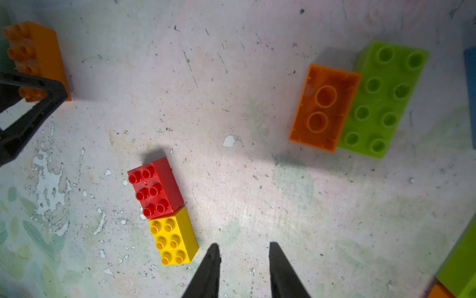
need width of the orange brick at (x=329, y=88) 3.0 cm
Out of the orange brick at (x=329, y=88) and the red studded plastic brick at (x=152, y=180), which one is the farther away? The red studded plastic brick
